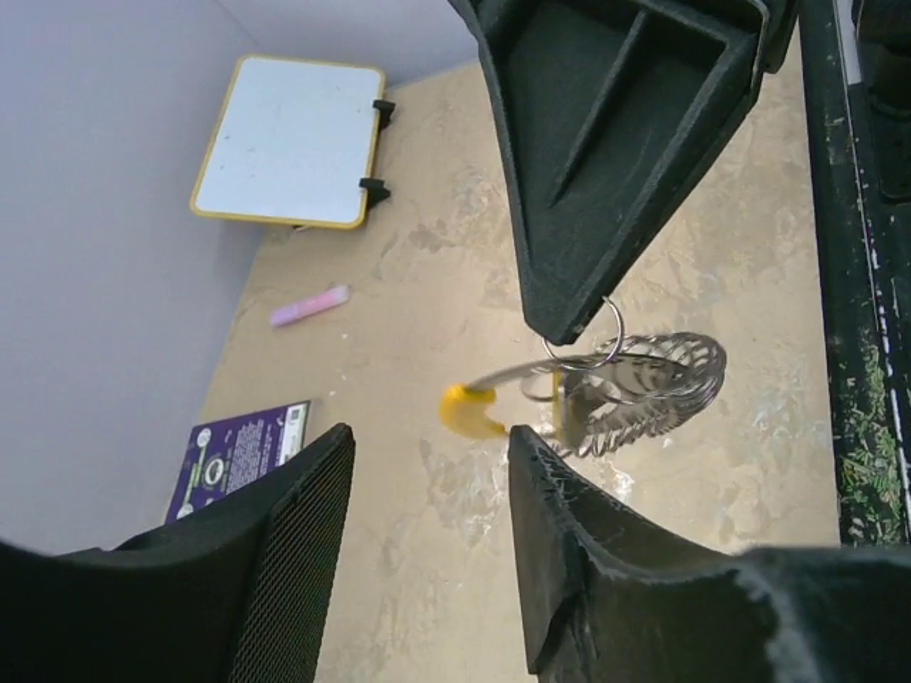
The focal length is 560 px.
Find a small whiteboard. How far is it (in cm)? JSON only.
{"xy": [292, 143], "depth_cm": 72.8}
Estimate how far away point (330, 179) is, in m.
0.708
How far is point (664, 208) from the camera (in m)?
0.139
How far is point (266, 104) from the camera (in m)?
0.752
